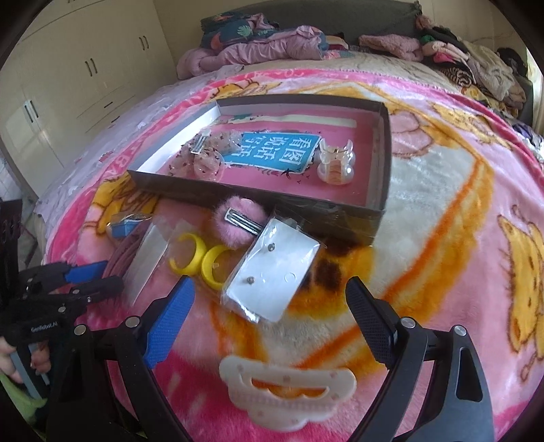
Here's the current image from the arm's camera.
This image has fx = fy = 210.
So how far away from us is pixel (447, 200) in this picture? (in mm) 149
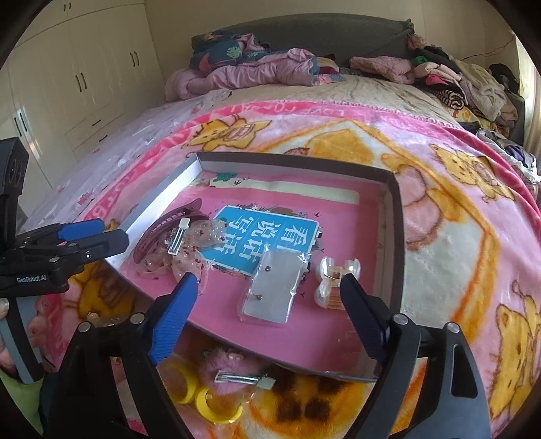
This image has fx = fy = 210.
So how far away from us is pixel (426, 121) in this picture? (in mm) 447
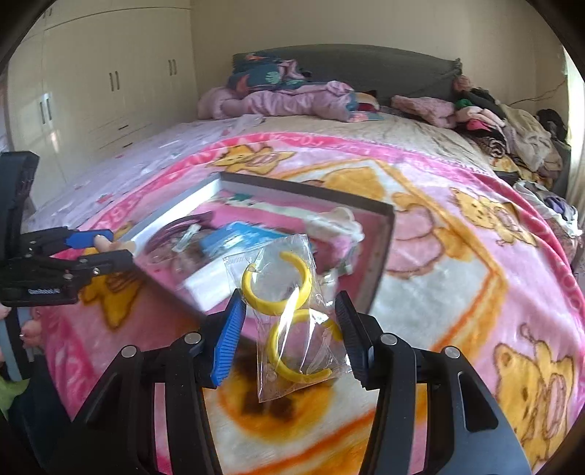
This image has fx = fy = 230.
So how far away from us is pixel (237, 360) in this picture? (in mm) 165
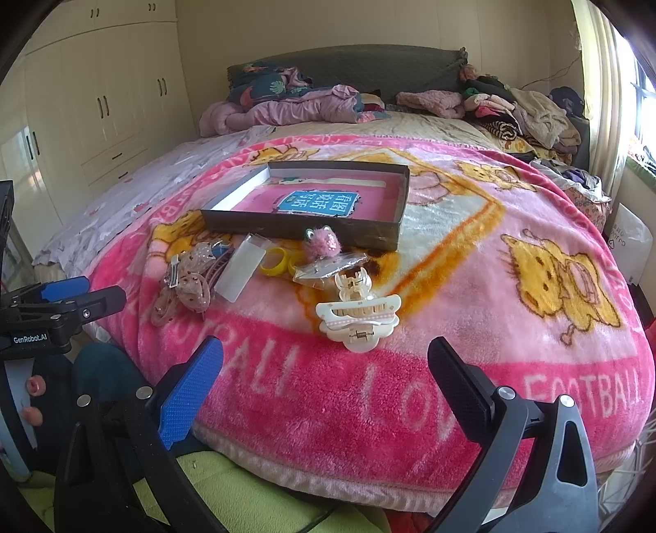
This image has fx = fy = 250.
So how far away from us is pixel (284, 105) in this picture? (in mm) 1286
